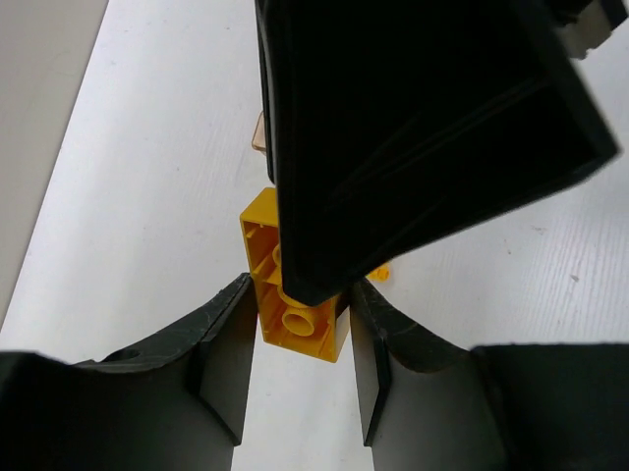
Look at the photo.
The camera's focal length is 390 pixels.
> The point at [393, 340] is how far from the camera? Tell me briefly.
Looks like 83 mm.
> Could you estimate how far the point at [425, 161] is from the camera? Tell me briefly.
It's roughly 76 mm from the lens.
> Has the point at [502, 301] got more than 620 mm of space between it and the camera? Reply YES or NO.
NO
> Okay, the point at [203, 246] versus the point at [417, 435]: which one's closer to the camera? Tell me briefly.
The point at [417, 435], I think.
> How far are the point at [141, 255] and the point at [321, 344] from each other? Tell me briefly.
343 mm
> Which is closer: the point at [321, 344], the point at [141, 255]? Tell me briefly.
Pretty sure it's the point at [321, 344].
